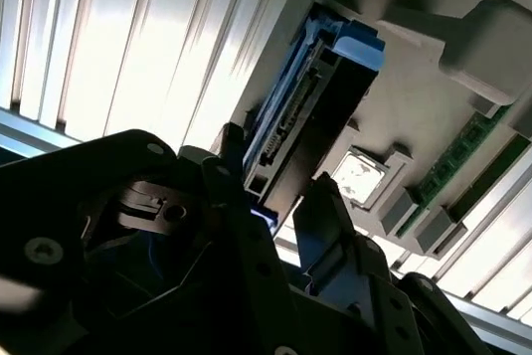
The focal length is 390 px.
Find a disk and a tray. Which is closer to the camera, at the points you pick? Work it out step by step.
Disk: at (317, 100), depth ≈ 14.1 cm
Tray: at (422, 91), depth ≈ 27.7 cm
Compare the depths: 14.1 < 27.7
Closer to the camera: disk
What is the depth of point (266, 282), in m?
0.08
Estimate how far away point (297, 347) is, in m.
0.07
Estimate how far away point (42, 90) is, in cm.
31.4
